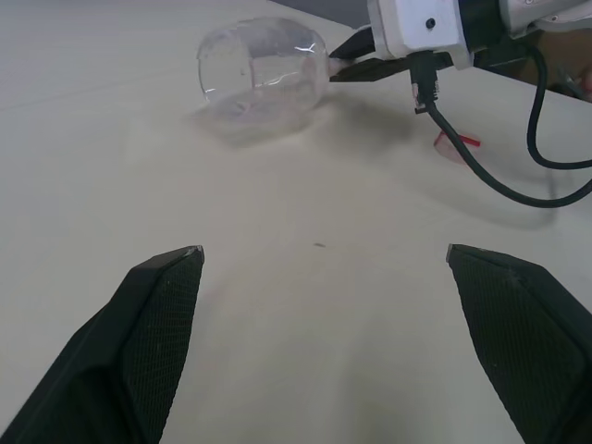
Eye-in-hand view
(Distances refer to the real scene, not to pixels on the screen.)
Q1. what is distance between pixel (255, 303) and pixel (328, 250)
A1. 0.052 meters

Q2. what is distance between pixel (426, 83) and pixel (453, 18)
A2. 0.037 meters

Q3. what is distance between pixel (186, 123) and pixel (471, 281)
A3. 0.229 meters

Q4. whats closer to the camera pixel (453, 18) or pixel (186, 123)
A4. Going with pixel (453, 18).

Q5. Tell me the distance from the viewpoint to pixel (255, 303).
A5. Depth: 0.150 meters.

